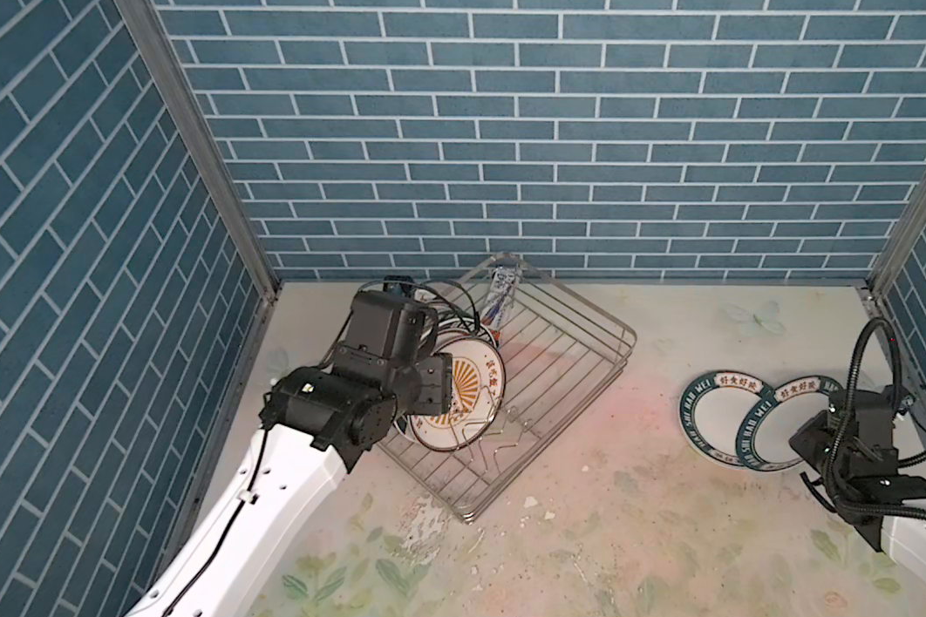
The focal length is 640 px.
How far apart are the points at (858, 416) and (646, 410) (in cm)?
41.7
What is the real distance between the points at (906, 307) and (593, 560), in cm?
77.7
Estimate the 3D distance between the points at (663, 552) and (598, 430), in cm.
21.7
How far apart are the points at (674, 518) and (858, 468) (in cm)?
32.0
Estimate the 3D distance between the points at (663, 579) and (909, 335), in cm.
69.0
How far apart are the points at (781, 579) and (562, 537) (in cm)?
30.5
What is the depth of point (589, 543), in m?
0.91
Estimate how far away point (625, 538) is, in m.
0.92
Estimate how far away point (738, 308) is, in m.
1.21
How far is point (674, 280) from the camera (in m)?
1.27
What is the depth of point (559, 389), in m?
1.05
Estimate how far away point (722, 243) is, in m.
1.20
